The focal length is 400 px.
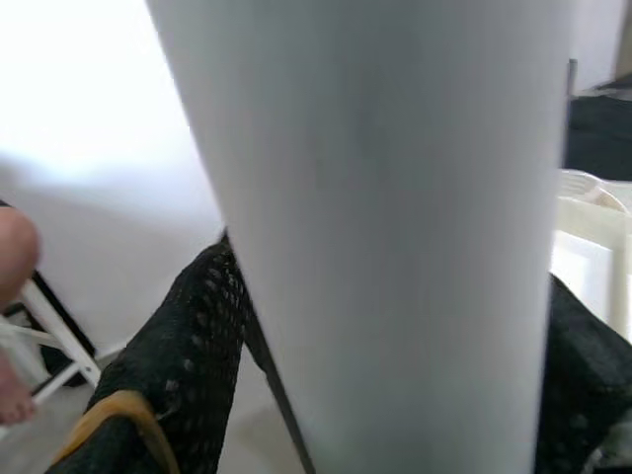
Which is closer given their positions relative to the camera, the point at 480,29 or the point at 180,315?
the point at 480,29

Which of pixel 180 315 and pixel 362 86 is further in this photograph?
pixel 180 315

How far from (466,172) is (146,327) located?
5.3 cm

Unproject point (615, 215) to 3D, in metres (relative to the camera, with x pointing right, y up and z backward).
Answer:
(0.243, 0.015, -0.312)

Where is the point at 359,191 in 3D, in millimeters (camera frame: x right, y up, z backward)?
(6, 5, -49)

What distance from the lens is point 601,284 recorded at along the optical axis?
27.5 centimetres

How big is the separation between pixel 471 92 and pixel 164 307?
0.184 ft

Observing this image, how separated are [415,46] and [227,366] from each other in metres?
0.058

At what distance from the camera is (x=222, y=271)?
76 millimetres

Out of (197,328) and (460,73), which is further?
(197,328)

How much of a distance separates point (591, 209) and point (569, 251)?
47 mm

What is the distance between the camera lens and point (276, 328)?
0.194ft

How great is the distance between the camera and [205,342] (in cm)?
6.5

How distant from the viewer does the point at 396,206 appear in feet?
0.164

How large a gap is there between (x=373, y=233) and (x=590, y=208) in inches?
13.98

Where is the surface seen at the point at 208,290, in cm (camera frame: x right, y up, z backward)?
(-1.8, -1.0, -7.1)

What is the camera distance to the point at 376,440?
6.0 centimetres

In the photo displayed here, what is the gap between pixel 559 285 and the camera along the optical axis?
6.8 cm

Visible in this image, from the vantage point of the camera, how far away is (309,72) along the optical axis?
0.147 feet

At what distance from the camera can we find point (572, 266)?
0.296m
